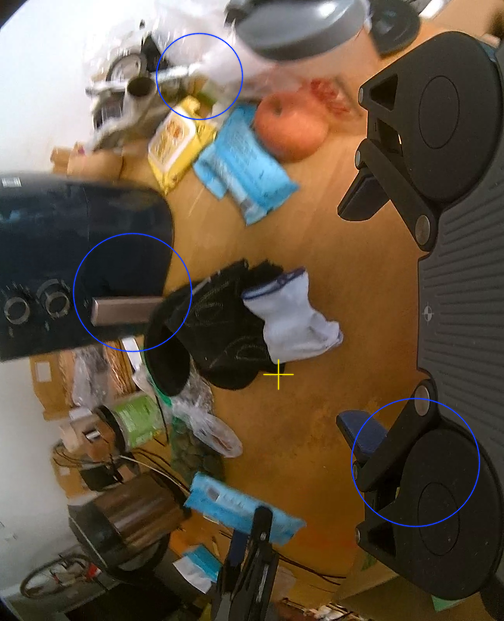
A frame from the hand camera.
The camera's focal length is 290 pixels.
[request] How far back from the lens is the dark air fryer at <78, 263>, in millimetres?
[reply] 292 millimeters
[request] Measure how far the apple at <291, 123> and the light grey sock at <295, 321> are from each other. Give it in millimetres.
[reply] 199 millimeters
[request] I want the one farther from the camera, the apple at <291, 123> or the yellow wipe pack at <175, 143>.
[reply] the yellow wipe pack
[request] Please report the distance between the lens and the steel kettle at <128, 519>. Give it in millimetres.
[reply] 430 millimeters
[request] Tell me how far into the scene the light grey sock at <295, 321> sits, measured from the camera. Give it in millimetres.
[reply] 282 millimeters
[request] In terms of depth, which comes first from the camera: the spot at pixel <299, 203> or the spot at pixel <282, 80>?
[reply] the spot at pixel <282, 80>
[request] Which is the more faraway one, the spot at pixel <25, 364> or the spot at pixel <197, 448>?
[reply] the spot at pixel <25, 364>
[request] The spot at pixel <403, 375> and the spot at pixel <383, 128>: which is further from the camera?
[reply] the spot at pixel <403, 375>
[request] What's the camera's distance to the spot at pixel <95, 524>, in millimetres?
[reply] 377 millimeters
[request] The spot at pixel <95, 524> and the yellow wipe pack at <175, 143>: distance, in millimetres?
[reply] 684 millimeters
